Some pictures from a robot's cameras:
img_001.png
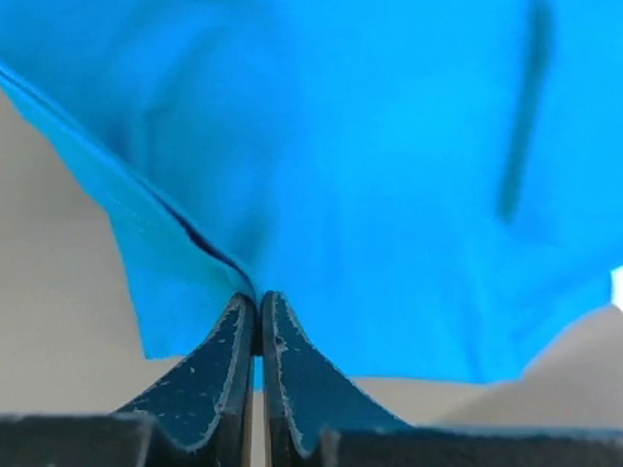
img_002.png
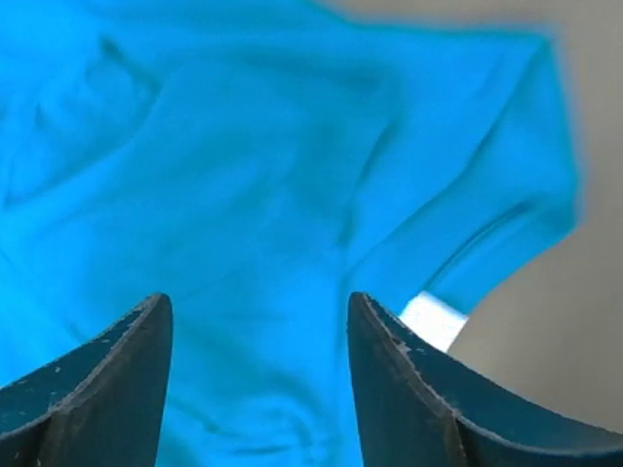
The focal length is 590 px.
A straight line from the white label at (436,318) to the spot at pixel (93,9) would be 20.0 cm long.
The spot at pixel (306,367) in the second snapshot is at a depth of 27.2 cm.
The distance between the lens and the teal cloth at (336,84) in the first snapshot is 21.9 cm.
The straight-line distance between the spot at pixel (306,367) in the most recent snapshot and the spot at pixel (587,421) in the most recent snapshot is 13.6 cm.
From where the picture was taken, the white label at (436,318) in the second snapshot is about 26.9 cm away.
